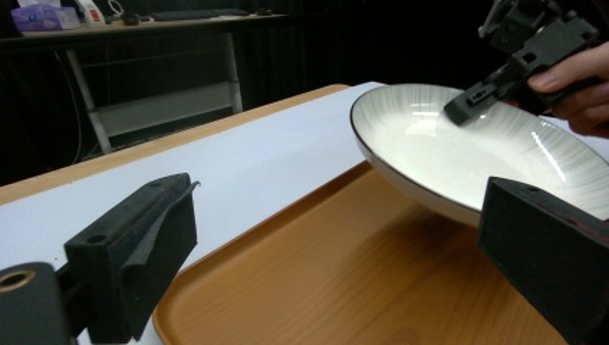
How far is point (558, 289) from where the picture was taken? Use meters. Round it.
0.07 m.
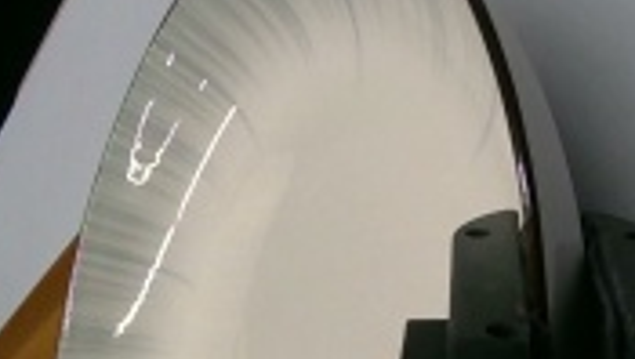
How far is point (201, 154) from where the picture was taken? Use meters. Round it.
0.21 m.
